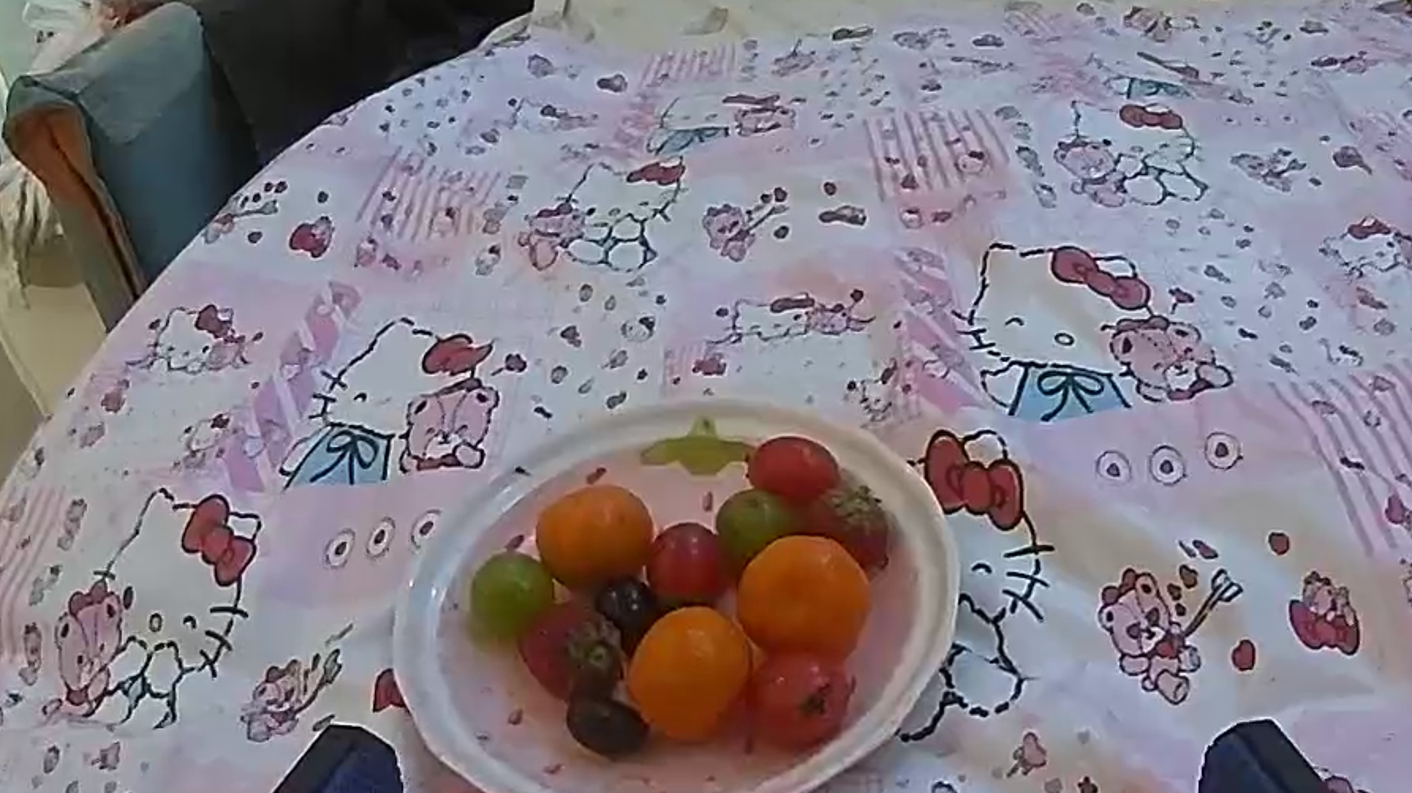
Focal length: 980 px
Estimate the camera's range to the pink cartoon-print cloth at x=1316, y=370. About 37.8 centimeters from the camera.
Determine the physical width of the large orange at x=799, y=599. About 4.3 centimeters, judging by the image.
